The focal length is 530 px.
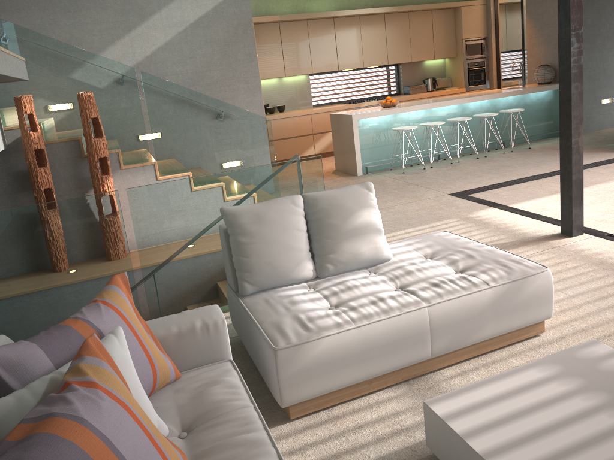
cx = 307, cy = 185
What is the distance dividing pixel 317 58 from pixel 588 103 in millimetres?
4776

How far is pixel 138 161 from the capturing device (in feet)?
17.5

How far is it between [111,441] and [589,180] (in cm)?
615

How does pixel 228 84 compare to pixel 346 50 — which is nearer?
pixel 228 84

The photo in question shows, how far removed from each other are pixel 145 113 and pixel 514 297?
5120 millimetres

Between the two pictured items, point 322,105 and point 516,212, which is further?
point 322,105

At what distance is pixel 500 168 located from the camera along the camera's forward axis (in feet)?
23.6

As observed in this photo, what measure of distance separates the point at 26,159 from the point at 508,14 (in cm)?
972

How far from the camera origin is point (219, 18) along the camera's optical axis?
22.0 feet

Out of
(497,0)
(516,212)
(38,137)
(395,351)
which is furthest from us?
(497,0)

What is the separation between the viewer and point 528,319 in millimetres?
2813

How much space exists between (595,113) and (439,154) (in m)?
3.22

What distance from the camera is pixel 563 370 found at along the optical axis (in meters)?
2.18

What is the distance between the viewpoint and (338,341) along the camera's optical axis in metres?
2.41

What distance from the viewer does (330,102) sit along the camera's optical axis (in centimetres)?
1042

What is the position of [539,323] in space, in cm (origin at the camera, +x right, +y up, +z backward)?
(128, -76, -290)

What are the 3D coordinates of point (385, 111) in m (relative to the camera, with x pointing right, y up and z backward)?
(1.15, 1.08, -7.76)

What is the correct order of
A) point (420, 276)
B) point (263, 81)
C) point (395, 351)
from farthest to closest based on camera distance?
point (263, 81)
point (420, 276)
point (395, 351)

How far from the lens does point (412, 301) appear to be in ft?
8.55

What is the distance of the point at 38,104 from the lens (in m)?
4.95

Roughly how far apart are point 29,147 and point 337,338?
3.63 meters

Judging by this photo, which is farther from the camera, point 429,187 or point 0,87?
point 429,187

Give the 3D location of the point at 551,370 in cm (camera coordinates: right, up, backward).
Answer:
(101, -76, -219)
